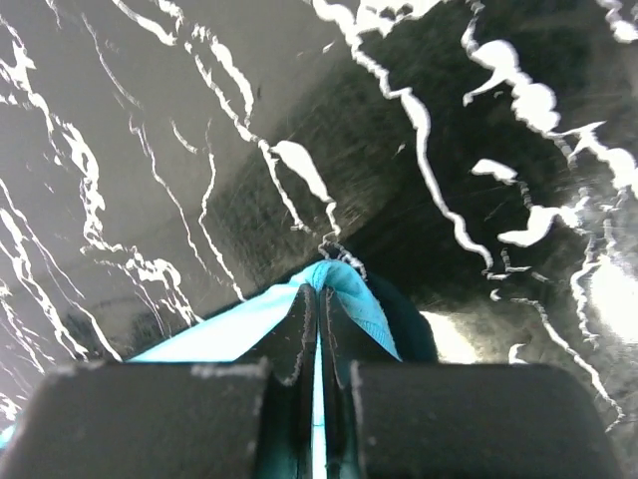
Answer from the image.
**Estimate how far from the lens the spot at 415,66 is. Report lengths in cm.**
That's 11.3 cm.

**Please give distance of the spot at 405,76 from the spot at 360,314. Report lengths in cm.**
Straight line: 8.2 cm.

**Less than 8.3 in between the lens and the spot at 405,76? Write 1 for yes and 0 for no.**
1

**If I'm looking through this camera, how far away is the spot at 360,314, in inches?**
It's 5.7 in away.

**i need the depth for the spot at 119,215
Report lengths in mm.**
199 mm.

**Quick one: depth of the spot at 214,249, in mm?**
The spot at 214,249 sits about 178 mm away.

